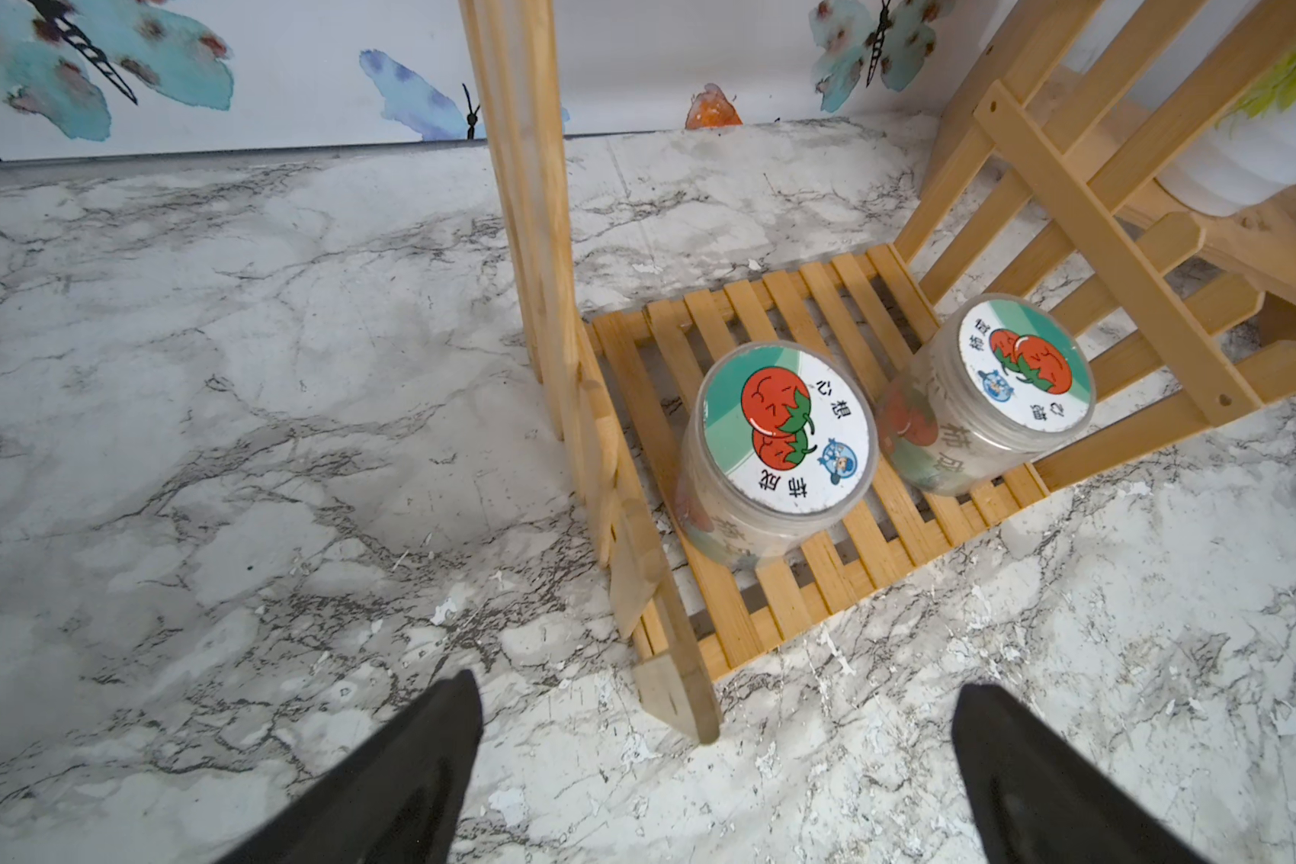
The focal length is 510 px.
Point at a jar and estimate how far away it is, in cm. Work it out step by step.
Location: (990, 398)
Opposite edges: (943, 325), (1014, 467)
Apparent size = √((1014 - 943)² + (467 - 325)²) = 159 px
Physical size ≈ 7.8 cm
Distance from the camera = focal length · physical size / apparent size = 510 · 7.8 / 159 = 25.0 cm
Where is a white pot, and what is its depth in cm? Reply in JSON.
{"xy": [1249, 156], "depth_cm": 36.4}
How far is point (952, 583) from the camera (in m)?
0.325
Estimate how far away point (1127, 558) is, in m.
0.361
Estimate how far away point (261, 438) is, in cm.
27.5
